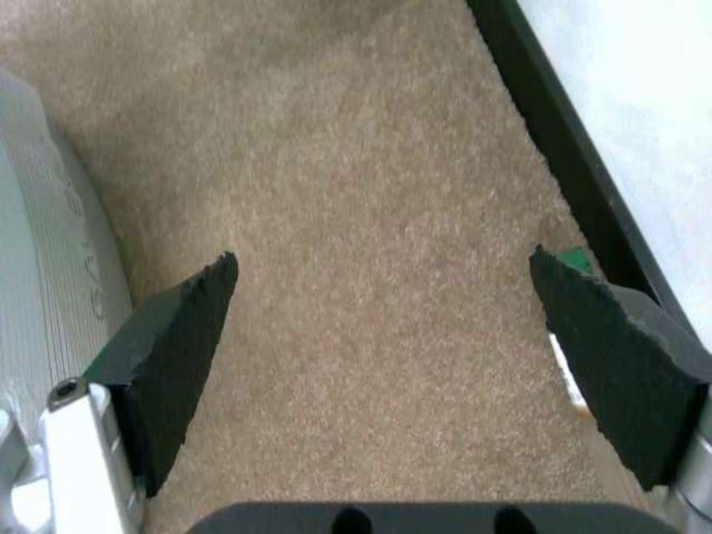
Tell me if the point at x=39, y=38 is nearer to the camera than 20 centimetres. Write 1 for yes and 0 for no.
0
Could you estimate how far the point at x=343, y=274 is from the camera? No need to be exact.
36 centimetres
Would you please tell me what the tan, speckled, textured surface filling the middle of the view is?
It is a carpet.
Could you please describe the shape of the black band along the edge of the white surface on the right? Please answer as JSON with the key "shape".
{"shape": "long straight strip"}
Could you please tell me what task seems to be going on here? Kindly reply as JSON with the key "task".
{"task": "moving an open gripper over a carpeted floor, possibly to pick something up"}
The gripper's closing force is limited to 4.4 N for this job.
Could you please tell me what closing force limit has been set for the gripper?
The gripper's closing force is limited to 4.4 N.
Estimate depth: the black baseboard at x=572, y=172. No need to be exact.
32 centimetres
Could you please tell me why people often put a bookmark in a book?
People use a bookmark so they can easily find the page where they stopped reading.
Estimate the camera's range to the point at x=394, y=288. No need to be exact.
35 centimetres
